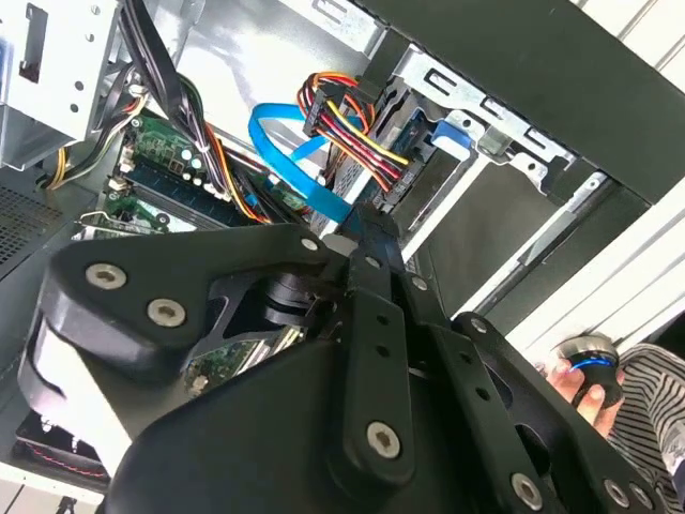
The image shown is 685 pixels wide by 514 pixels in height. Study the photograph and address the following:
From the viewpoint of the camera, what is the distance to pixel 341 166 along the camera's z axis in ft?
0.88

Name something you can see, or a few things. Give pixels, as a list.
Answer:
- blue data cable (290,164)
- coloured power wires (359,145)

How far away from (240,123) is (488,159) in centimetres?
22.1

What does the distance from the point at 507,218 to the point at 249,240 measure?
0.19 meters

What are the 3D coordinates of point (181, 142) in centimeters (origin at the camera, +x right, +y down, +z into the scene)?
(-12.5, -8.7, 33.1)

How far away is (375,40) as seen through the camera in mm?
150

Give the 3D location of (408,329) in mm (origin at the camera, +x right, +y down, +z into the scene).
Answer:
(18, 20, 115)

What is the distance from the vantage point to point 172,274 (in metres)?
0.08

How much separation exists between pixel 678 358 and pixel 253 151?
712 millimetres

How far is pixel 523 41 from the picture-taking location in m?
0.14

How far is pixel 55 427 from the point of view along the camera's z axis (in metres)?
0.34

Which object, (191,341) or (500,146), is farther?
(500,146)

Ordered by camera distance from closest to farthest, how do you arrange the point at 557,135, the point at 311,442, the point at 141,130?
the point at 311,442, the point at 557,135, the point at 141,130

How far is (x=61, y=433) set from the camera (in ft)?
1.11

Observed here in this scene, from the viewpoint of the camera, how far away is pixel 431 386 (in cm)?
9.5

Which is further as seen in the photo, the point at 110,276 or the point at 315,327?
the point at 315,327

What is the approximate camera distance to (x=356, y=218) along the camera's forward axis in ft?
0.51

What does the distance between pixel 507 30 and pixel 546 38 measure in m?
0.01
